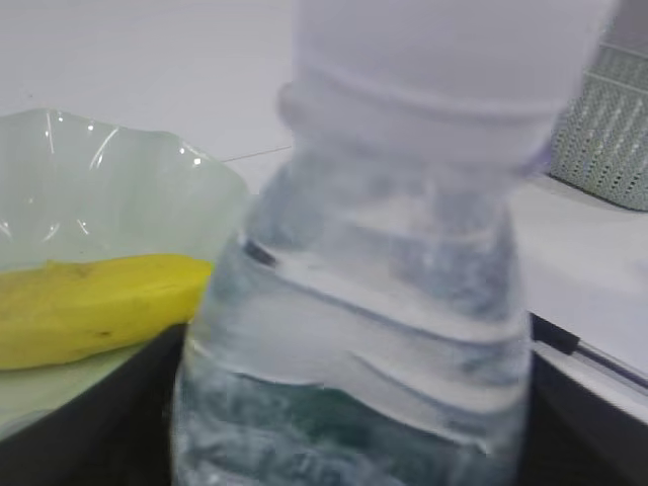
> What's the range from the camera to pixel <89, 285>? Give it in cm. Just the number.
19.8
> Report the depth value at pixel <163, 348>. Give it in cm. Just the number.
10.2
> How far apart, point to point, are the plate at <81, 151> and pixel <65, 103>? Give it in cm. Just the number.
17.6
